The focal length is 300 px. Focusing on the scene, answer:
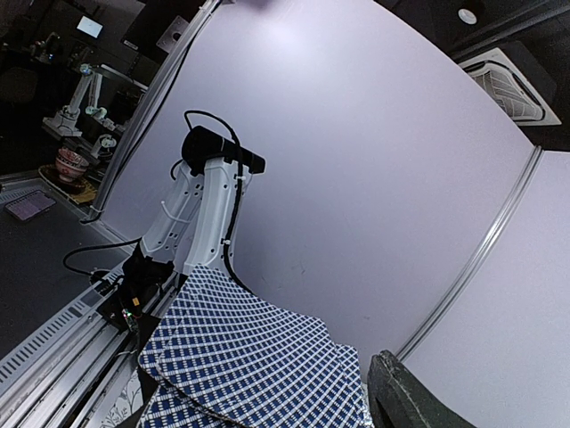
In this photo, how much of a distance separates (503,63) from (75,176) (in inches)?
102.43

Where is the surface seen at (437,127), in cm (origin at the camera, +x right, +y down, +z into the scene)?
(41.1, -23.2, 73.4)

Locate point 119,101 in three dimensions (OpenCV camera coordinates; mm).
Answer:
(-787, -524, 1219)

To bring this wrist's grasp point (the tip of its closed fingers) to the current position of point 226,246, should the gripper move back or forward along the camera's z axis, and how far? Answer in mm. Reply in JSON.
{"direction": "forward", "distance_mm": 331}

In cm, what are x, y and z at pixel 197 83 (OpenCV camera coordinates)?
(-22.8, -33.0, 70.7)

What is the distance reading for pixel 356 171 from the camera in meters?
0.759

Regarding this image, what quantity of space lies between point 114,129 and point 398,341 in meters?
1.352

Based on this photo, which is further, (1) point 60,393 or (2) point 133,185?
(2) point 133,185

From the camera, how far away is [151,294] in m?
0.592

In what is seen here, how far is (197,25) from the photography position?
65.2 cm

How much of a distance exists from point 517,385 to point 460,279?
39.8 centimetres

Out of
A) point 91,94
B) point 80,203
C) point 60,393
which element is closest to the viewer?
point 60,393

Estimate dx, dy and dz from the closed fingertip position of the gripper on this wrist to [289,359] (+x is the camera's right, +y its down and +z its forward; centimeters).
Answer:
(0.0, -0.3, 0.0)

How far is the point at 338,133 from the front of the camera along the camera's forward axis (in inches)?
29.07

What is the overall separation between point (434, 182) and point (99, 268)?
0.883 m

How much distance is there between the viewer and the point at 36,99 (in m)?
2.595

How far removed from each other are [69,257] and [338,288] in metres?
0.698

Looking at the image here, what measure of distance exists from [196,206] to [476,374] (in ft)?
2.487

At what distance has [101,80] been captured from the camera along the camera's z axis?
3.426 ft

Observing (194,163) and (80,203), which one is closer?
(194,163)

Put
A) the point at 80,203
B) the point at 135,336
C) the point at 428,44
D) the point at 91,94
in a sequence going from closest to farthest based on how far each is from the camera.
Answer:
1. the point at 135,336
2. the point at 428,44
3. the point at 80,203
4. the point at 91,94

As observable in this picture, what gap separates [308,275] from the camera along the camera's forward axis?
2.674ft

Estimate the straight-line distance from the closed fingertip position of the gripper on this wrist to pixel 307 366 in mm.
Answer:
7

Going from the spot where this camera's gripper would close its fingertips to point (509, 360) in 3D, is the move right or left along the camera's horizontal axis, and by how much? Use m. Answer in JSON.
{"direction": "right", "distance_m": 0.519}

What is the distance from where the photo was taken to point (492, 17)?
1.724 metres

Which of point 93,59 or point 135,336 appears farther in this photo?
point 93,59

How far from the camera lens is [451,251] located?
80.7 centimetres
